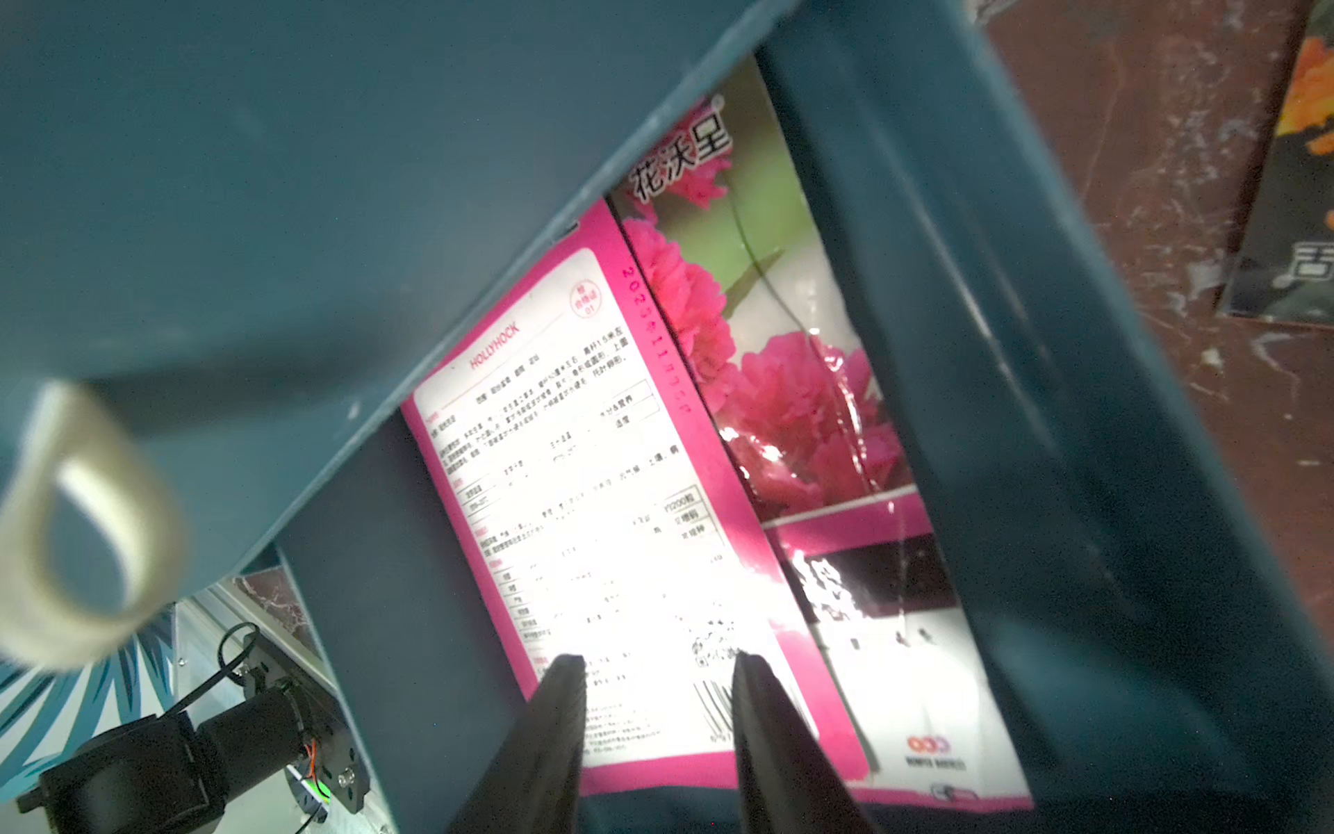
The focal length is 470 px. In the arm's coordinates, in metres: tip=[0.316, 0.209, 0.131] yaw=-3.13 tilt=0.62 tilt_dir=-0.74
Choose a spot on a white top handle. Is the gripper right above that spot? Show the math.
White top handle: pixel (99, 447)
Going straight down, the gripper lands at: (721, 603)
Error right in the picture ≈ -0.026 m
Error up in the picture ≈ 0.049 m
Picture right, in the arm's axes = (cos(yaw), sin(yaw)) = (cos(-3.13), sin(-3.13)) = (-1.000, -0.012)
Picture up, in the arm's axes = (-sin(yaw), cos(yaw)) = (0.012, -1.000)
Move = error right · picture right + error up · picture up = -0.026 · (-1.000, -0.012) + 0.049 · (0.012, -1.000) = (0.027, -0.049) m
Target = tip + move = (0.316, 0.209) + (0.027, -0.049) = (0.343, 0.160) m
Distance to move = √(0.027² + (-0.049)²) = 0.056 m
Lined up (within 0.02 m)? 0.056 ≥ 0.02, so no
